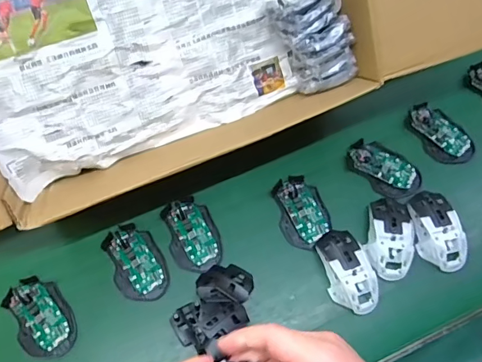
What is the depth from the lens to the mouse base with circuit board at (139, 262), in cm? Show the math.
Opposite edges: (122, 224), (151, 300)
Real size parallel to the image plane: about 11.7 cm
Apparent size = sqrt((151 - 122)^2 + (300 - 224)^2) = 81 px
Focal length: about 430 px
Distance from the camera = focal length * real size / apparent size = 430 * 11.7 / 81 = 62.1 cm
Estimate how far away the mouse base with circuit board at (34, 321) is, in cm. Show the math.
Opposite edges: (22, 278), (60, 356)
Real size parallel to the image plane: about 11.8 cm
Apparent size = sqrt((60 - 22)^2 + (356 - 278)^2) = 87 px
Distance from the camera = focal length * real size / apparent size = 430 * 11.8 / 87 = 58.3 cm
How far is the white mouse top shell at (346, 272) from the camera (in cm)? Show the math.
Opposite edges: (327, 232), (366, 314)
Real size parallel to the image plane: about 12.7 cm
Apparent size = sqrt((366 - 327)^2 + (314 - 232)^2) = 91 px
Distance from the camera = focal length * real size / apparent size = 430 * 12.7 / 91 = 60.0 cm
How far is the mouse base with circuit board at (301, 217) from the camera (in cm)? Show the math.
Opposite edges: (281, 178), (311, 249)
Real size parallel to the image plane: about 11.6 cm
Apparent size = sqrt((311 - 281)^2 + (249 - 178)^2) = 77 px
Distance from the camera = focal length * real size / apparent size = 430 * 11.6 / 77 = 64.8 cm
